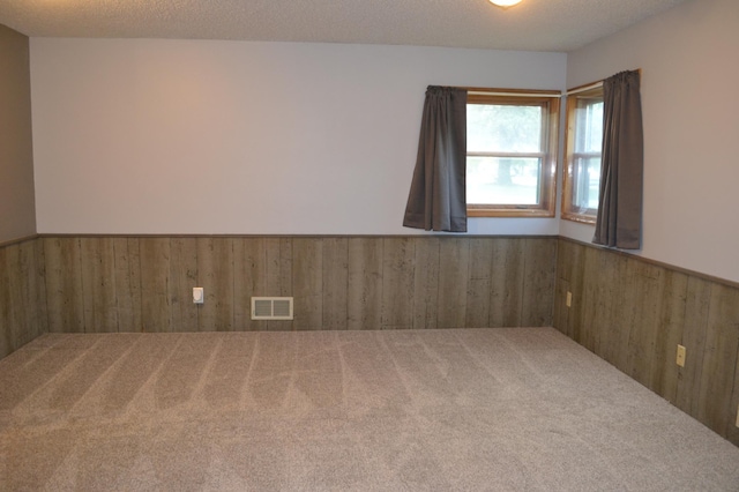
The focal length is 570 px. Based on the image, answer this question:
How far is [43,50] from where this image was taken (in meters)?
4.30

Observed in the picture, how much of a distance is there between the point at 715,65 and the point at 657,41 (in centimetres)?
56

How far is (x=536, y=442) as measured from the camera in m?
2.80

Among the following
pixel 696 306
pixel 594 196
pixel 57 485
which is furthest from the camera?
pixel 594 196

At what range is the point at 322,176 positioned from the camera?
4602mm

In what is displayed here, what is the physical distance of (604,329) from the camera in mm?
4066

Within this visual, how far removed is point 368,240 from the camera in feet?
15.4

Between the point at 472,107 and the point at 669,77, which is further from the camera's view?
the point at 472,107

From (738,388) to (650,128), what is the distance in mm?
1611

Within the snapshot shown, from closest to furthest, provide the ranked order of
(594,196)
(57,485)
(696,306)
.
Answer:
(57,485) → (696,306) → (594,196)

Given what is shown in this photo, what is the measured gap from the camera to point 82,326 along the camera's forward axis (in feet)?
15.0

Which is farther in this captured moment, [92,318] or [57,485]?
[92,318]

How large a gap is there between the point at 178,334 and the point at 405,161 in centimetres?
231

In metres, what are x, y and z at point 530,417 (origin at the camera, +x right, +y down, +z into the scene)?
(0.88, 0.93, 3.09)

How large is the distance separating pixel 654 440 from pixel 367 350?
6.53ft

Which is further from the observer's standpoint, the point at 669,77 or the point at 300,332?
the point at 300,332

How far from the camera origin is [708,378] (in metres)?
3.03

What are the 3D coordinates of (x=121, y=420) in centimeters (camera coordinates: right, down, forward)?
(-130, 92, 298)

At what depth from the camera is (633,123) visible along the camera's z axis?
3.62 meters

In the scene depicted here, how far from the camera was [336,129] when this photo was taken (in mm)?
4566

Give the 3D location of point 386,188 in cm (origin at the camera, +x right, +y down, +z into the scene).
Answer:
(14, -47, 467)

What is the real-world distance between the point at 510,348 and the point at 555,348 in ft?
1.15

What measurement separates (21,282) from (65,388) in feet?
4.01
